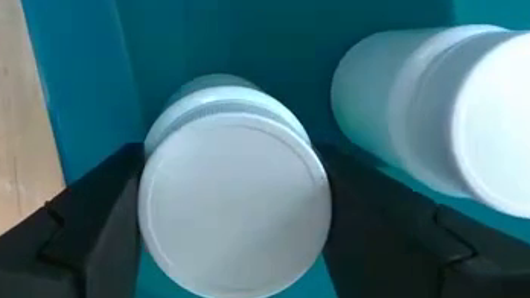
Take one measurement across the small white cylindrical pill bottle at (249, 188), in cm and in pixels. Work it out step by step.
True span ~ 3.2 cm
Edges: (139, 188), (329, 188)
Span in pixels = 329 - 139 = 190 px
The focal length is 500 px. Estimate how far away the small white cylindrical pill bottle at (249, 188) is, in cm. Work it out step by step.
Distance = focal length * true span / span in pixels = 500 * 3.2 / 190 = 8.4 cm
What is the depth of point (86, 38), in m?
0.16
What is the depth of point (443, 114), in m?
0.09
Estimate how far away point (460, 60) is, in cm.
9.6
